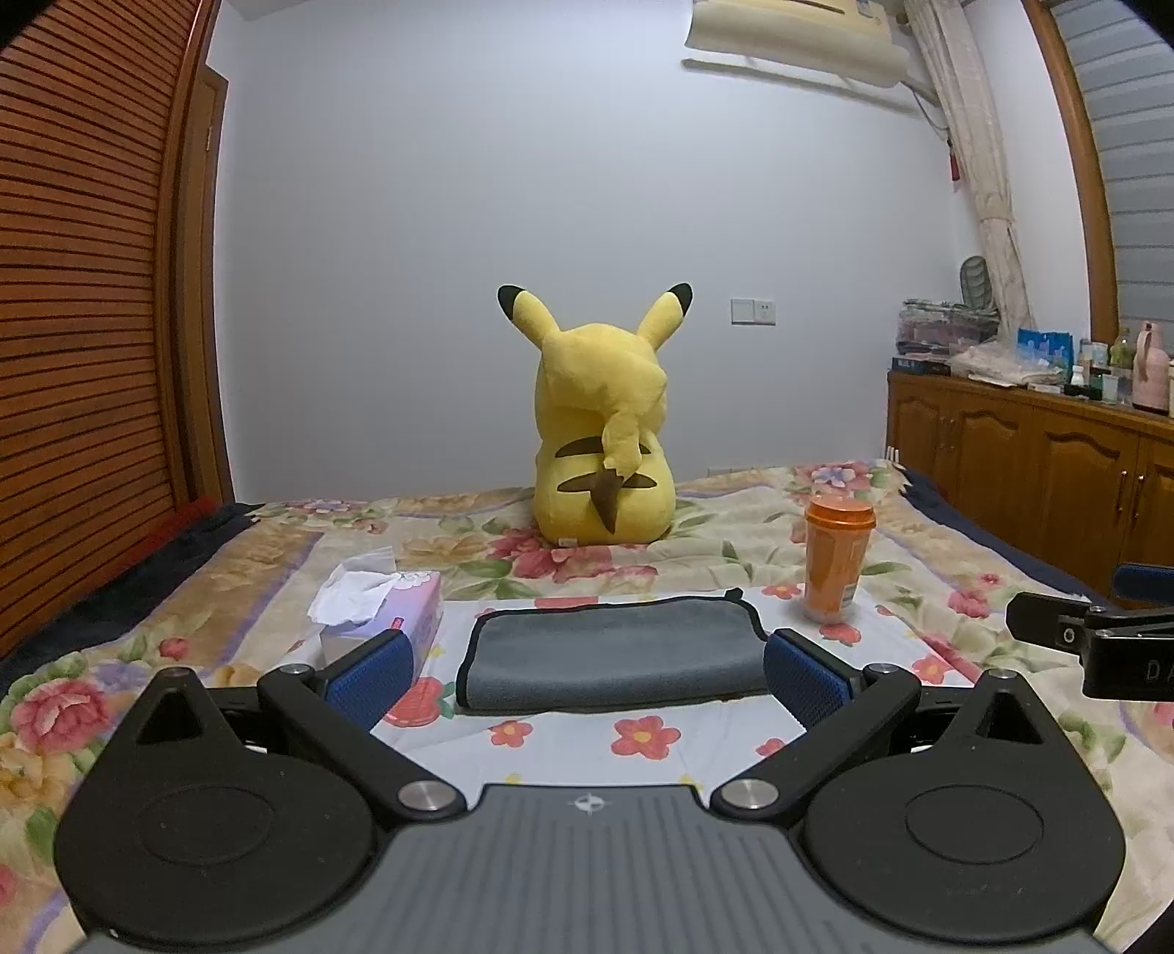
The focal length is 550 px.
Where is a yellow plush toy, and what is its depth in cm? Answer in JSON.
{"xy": [605, 481], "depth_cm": 81.9}
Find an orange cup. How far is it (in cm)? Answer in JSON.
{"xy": [841, 525], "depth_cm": 53.3}
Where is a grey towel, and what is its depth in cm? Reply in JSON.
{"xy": [682, 647], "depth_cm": 52.0}
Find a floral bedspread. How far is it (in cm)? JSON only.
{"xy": [238, 614], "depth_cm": 59.2}
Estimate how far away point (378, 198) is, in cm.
156.3
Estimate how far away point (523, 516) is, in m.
1.011
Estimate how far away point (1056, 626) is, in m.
0.144
